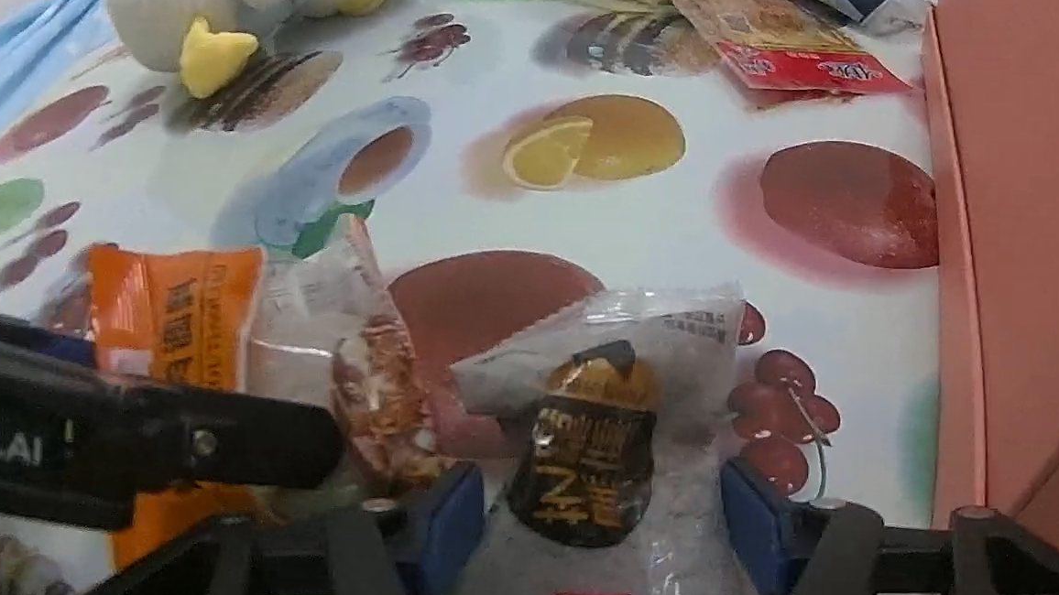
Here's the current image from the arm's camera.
> Can the hand, opened 0.52 inches, get around the black-and-gold snack?
No
> Length of the black-and-gold snack (longest side)? Tell me briefly.
About 1.6 inches.
> Tell me the distance between the camera and the black-and-gold snack. Answer in a sentence.
It's 5.0 inches away.
